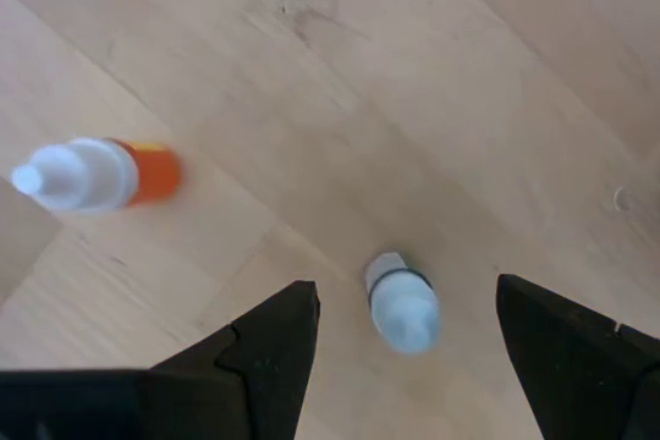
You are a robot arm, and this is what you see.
Turned a quarter turn clockwise, would the orange bottle at (91, 174) sit above the small food coloring bottle at (401, 303) in the picture? yes
If this picture were rotated 90 degrees clockwise, which of the small food coloring bottle at (401, 303) or the orange bottle at (91, 174) would be further left? the small food coloring bottle
To crop the small food coloring bottle at (401, 303) out of this picture while leaving the orange bottle at (91, 174) in, which edge, right or left, should the crop come from? right
